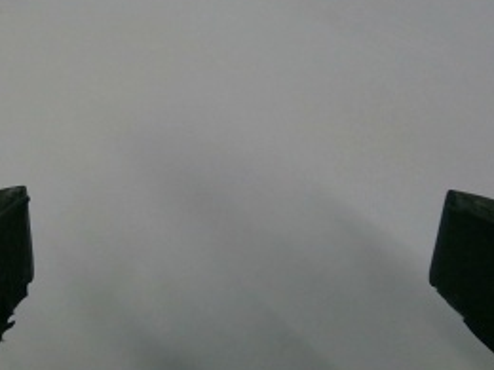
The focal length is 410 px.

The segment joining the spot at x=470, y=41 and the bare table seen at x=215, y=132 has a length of 15.1 cm.
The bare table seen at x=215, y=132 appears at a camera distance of 18.0 cm.
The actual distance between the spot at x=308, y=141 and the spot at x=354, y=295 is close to 6.7 cm.
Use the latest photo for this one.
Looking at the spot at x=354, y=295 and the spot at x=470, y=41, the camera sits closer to the spot at x=354, y=295.
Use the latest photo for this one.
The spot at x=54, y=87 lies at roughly 18.7 cm from the camera.
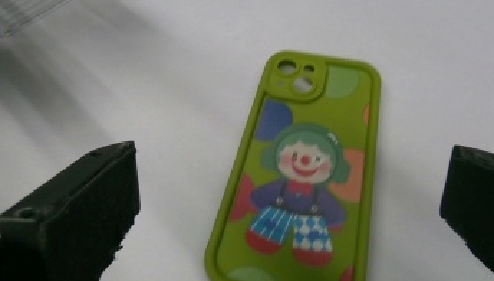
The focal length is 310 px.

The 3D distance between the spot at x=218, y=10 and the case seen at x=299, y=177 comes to 16.7 cm.
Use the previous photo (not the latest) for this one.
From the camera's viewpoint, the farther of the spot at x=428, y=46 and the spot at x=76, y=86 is the spot at x=428, y=46.
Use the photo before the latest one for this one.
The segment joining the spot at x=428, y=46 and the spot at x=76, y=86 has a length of 18.1 cm.
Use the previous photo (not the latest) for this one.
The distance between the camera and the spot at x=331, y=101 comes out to 19.6 cm.
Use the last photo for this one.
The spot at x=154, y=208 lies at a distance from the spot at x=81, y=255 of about 11.6 cm.
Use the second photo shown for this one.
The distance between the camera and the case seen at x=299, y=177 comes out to 16.7 cm.
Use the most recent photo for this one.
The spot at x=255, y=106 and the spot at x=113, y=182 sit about 12.6 cm from each other.
